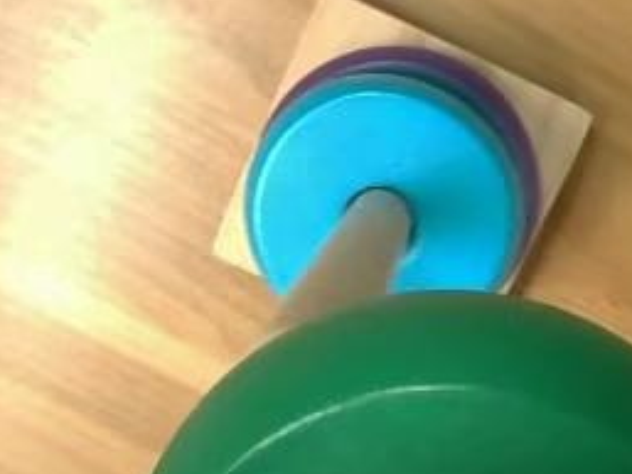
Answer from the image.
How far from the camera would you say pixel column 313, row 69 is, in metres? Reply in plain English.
The camera sees pixel column 313, row 69 at a depth of 0.258 metres.

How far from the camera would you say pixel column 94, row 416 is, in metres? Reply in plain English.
The camera sees pixel column 94, row 416 at a depth of 0.321 metres.

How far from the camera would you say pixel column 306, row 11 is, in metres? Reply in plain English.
The camera sees pixel column 306, row 11 at a depth of 0.283 metres.

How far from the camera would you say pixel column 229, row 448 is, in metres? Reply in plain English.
The camera sees pixel column 229, row 448 at a depth of 0.078 metres.

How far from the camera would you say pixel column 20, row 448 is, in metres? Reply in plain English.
The camera sees pixel column 20, row 448 at a depth of 0.328 metres.

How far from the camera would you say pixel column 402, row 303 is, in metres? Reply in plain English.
The camera sees pixel column 402, row 303 at a depth of 0.084 metres.

